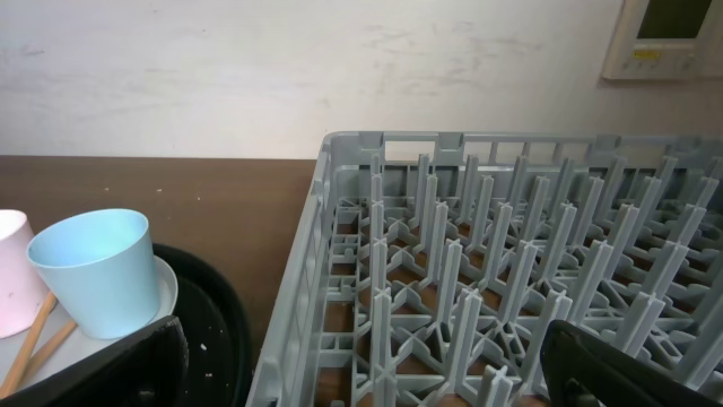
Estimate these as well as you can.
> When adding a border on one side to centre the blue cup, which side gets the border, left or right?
Left
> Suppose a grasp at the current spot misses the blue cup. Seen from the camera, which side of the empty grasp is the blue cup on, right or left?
Left
